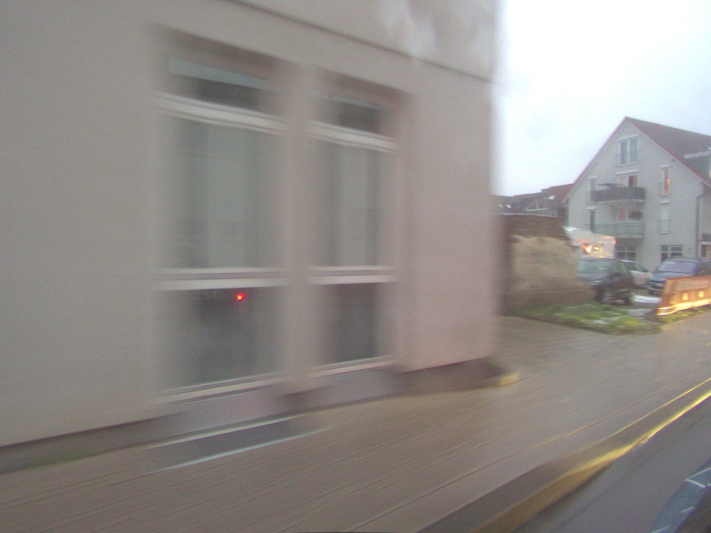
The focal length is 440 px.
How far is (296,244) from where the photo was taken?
3695 millimetres

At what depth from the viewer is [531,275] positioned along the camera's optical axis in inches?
432

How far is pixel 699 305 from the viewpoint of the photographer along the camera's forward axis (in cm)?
1414

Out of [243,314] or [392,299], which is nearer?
[243,314]

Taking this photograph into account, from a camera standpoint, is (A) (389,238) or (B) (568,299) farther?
(B) (568,299)

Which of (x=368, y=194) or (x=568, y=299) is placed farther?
(x=568, y=299)

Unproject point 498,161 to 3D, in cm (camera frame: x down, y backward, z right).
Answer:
(-115, -503, 162)

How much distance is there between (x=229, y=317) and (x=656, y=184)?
133ft

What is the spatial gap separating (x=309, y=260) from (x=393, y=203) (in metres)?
1.21

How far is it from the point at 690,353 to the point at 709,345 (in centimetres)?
118

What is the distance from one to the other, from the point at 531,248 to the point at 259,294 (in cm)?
876

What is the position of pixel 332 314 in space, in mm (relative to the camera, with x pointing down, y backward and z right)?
(470, -4467, -237)

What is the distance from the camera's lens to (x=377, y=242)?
4.66 meters

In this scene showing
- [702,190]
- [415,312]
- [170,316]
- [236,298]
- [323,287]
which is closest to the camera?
[170,316]

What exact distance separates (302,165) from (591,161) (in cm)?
4259

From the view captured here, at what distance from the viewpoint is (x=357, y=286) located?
14.7 feet

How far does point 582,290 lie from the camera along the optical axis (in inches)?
466

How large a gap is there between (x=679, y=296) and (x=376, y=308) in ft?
37.0

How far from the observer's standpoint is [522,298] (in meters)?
10.8

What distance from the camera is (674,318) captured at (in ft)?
38.1

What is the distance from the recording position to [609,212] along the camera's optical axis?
38.5 m

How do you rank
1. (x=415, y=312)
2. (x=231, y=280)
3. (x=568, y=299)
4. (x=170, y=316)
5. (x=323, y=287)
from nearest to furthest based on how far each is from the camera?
1. (x=170, y=316)
2. (x=231, y=280)
3. (x=323, y=287)
4. (x=415, y=312)
5. (x=568, y=299)

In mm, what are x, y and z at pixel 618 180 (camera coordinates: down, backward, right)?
(-6871, -37307, 21953)
